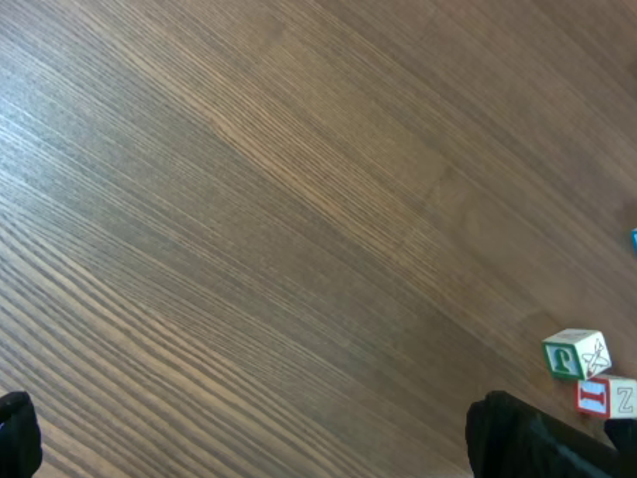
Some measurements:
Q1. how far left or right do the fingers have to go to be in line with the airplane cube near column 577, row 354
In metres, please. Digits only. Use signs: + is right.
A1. 0.240

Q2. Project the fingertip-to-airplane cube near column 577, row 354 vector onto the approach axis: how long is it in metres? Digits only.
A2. 0.205

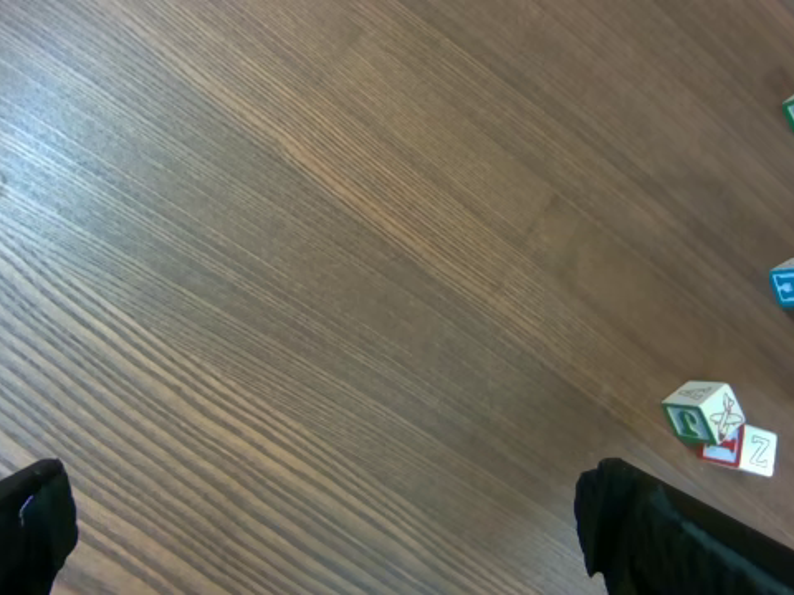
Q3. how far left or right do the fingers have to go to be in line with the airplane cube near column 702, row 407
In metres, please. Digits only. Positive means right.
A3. 0.237

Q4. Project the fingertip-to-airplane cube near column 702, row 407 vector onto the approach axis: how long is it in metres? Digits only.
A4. 0.207

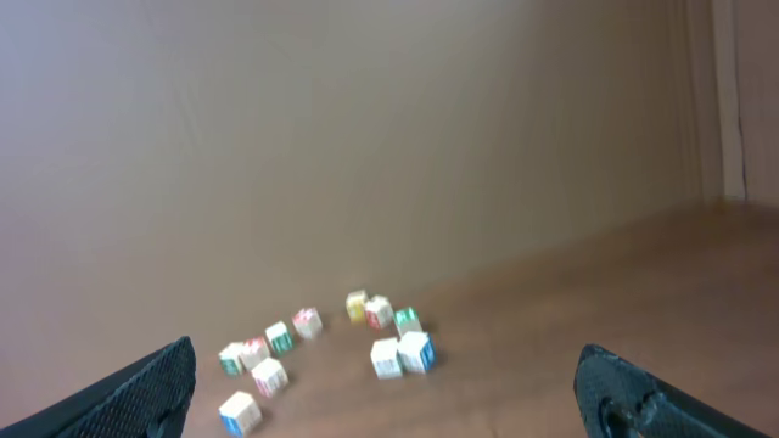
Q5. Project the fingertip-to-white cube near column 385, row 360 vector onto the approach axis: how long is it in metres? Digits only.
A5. 0.273

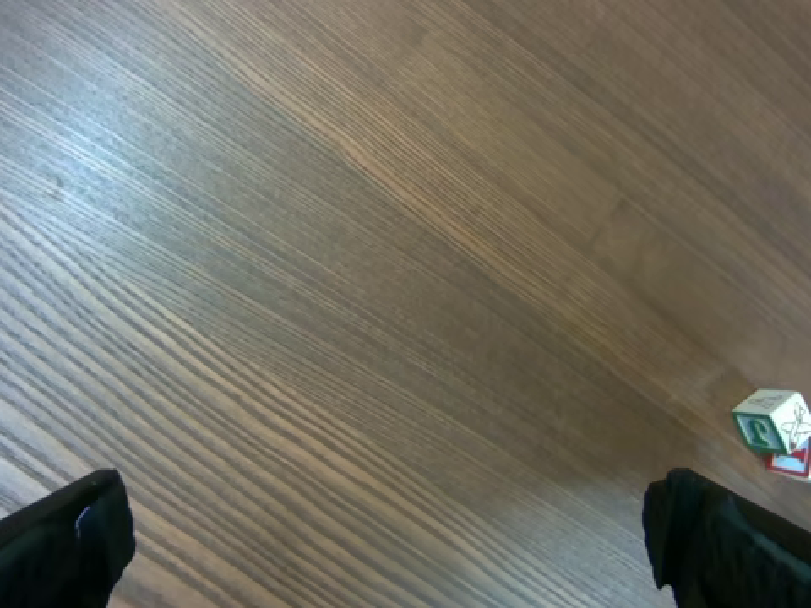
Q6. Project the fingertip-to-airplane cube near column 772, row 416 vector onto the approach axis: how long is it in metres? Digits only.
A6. 0.208

